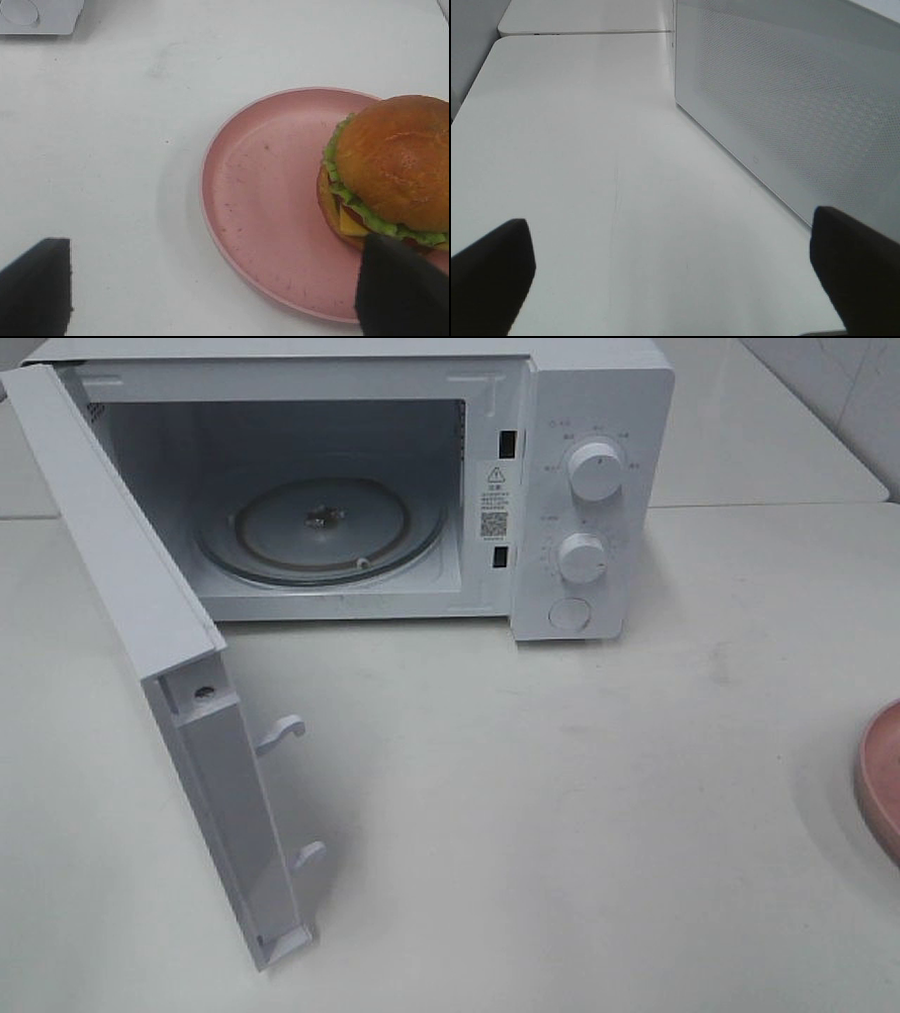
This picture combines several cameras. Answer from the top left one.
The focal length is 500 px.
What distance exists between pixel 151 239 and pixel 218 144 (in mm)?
93

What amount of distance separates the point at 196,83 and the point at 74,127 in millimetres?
124

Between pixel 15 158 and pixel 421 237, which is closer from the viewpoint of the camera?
pixel 421 237

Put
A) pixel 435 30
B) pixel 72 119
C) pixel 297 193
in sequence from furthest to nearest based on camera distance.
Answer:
pixel 435 30 → pixel 72 119 → pixel 297 193

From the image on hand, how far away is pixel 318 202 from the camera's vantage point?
38.9 cm

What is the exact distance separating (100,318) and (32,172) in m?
0.14

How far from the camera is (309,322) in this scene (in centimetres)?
35.7

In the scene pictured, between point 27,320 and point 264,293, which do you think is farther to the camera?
point 264,293

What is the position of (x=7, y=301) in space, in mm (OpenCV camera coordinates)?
(-37, 23, 87)

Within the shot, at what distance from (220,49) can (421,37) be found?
21.7 centimetres

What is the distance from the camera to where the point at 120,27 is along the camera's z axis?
1.761 ft

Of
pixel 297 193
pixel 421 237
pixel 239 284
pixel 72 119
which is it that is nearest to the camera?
pixel 421 237

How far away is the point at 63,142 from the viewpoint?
17.44 inches

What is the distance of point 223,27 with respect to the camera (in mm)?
542

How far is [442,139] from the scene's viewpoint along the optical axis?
0.31m

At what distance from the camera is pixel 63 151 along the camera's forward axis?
43.7cm

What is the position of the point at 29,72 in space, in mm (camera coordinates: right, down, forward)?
(-192, -95, 493)

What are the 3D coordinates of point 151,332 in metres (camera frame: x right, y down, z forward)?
(-0.049, 0.112, 0.350)

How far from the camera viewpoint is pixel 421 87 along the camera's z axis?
496 mm

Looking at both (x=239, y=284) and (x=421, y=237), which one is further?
(x=239, y=284)

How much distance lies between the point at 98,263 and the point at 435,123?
0.829 feet

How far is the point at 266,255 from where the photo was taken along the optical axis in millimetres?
377

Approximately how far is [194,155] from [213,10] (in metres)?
0.21
